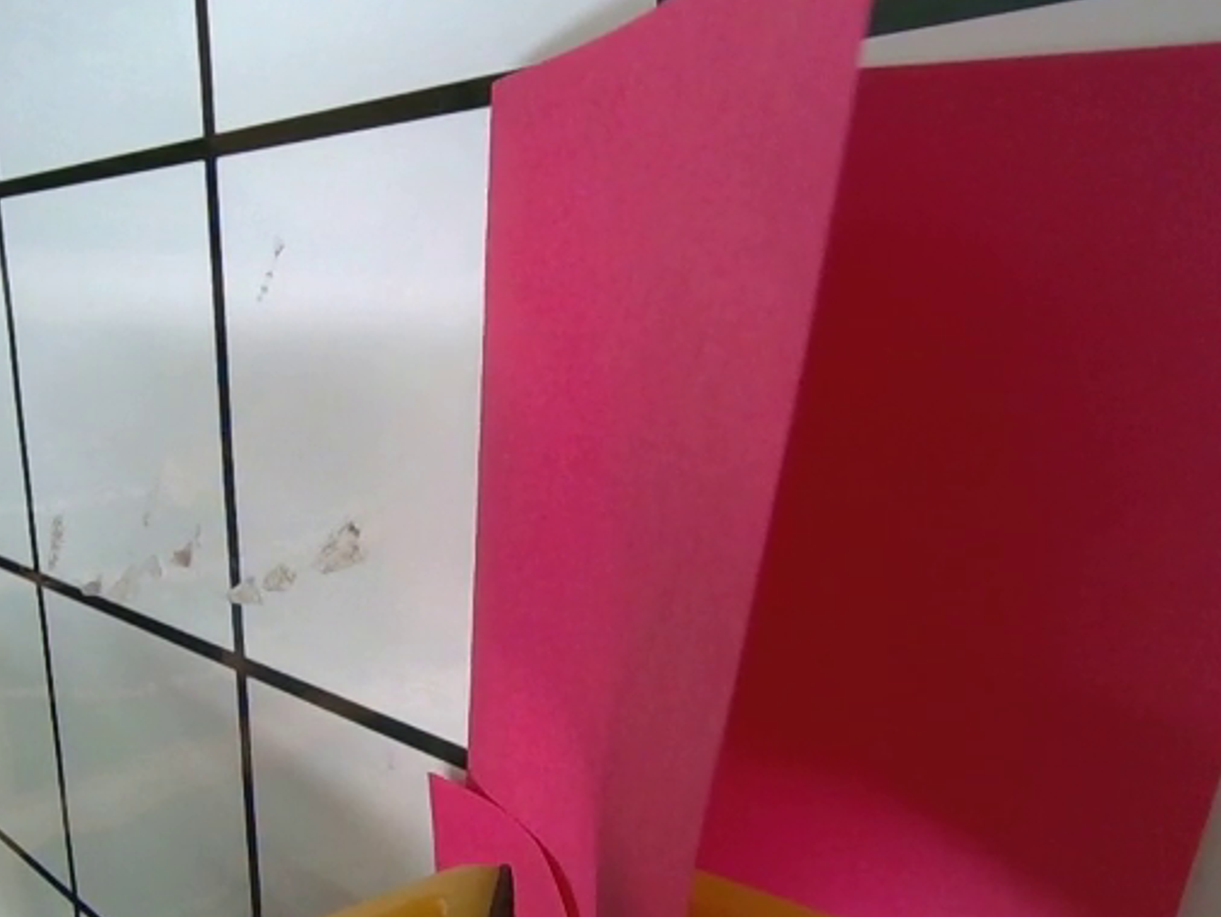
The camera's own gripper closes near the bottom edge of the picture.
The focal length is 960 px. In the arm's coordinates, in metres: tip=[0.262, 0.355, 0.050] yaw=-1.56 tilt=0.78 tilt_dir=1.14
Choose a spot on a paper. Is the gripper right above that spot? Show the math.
Paper: pixel (1041, 505)
Going straight down, the gripper lands at: (738, 801)
Error right in the picture ≈ 0.031 m
Error up in the picture ≈ 0.039 m
Picture right, in the arm's axes = (cos(yaw), sin(yaw)) = (cos(-1.56), sin(-1.56)) = (0.011, -1.000)
Picture up, in the arm's axes = (-sin(yaw), cos(yaw)) = (1.000, 0.011)
Move = error right * picture right + error up * picture up = 0.031 * (0.011, -1.000) + 0.039 * (1.000, 0.011) = (0.039, -0.031) m
Goal = tip + move = (0.262, 0.355) + (0.039, -0.031) = (0.301, 0.324) m
Length of the move = sqrt(0.039^2 + (-0.031)^2) = 0.050 m
Lined up (within 0.02 m)? 0.050 >= 0.02, so no
